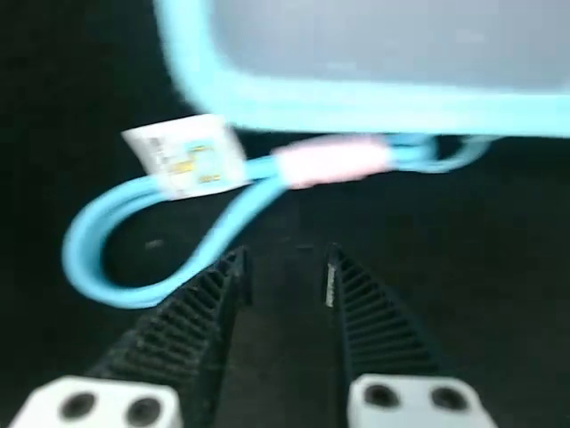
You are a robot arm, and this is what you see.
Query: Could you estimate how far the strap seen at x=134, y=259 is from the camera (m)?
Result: Roughly 0.154 metres
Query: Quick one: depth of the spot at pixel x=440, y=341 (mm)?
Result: Roughly 155 millimetres
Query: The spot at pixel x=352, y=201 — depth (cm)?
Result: Roughly 14.0 centimetres
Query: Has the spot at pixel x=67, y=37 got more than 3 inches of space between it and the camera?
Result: Yes
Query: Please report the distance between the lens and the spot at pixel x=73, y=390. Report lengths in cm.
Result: Roughly 7.5 centimetres
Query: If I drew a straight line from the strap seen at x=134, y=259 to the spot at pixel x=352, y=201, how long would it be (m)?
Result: Roughly 0.085 metres
